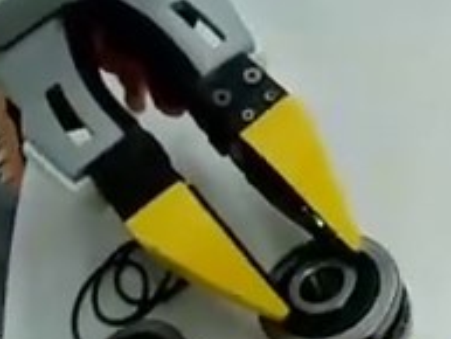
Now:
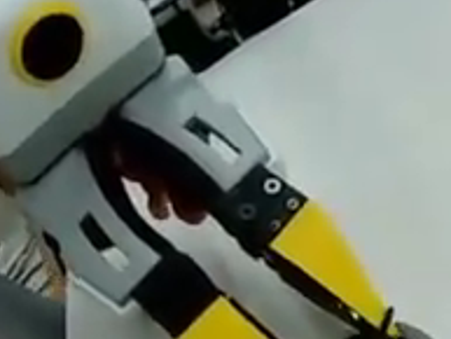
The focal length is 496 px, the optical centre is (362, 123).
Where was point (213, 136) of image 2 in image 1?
[200, 22]
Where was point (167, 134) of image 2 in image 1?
[152, 13]
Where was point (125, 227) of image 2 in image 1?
[92, 101]
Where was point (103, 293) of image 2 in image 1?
[59, 168]
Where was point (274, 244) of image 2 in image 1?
[245, 133]
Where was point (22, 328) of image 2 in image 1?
out of view
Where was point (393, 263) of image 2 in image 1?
[365, 181]
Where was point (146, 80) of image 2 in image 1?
out of view
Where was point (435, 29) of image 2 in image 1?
out of view
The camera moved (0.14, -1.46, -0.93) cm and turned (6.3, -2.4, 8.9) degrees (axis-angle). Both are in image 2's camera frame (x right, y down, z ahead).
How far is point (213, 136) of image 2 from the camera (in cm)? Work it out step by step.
Match in image 1: (200, 22)
Lens distortion: too large to triangulate
Estimated depth ≈ 17.0 cm
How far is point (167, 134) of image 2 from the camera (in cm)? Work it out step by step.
Match in image 1: (152, 13)
Lens distortion: too large to triangulate
Estimated depth ≈ 16.6 cm
